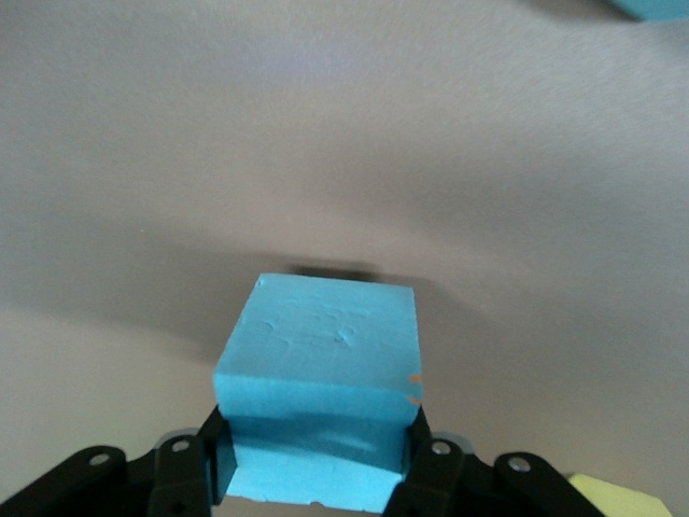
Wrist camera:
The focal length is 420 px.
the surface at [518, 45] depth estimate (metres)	0.15
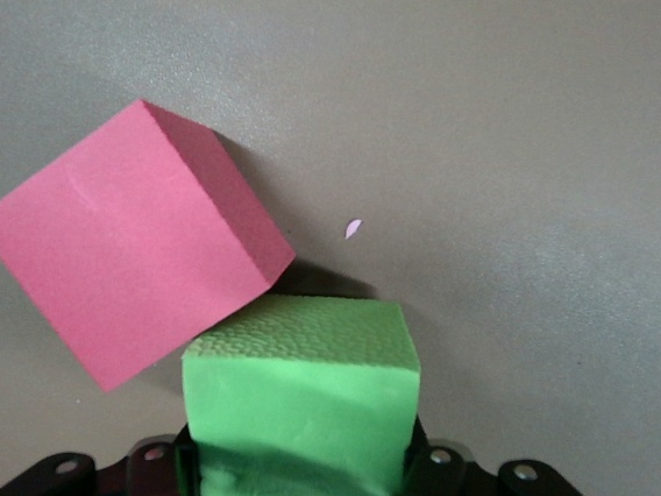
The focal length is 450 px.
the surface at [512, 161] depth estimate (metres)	0.17
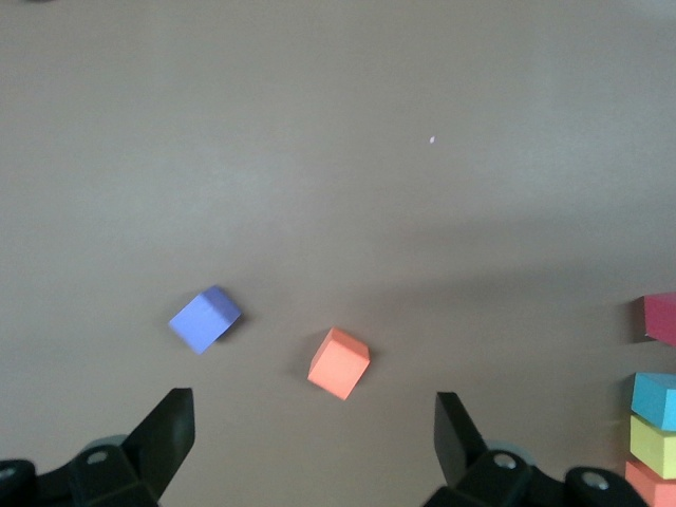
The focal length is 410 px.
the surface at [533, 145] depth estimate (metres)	0.57
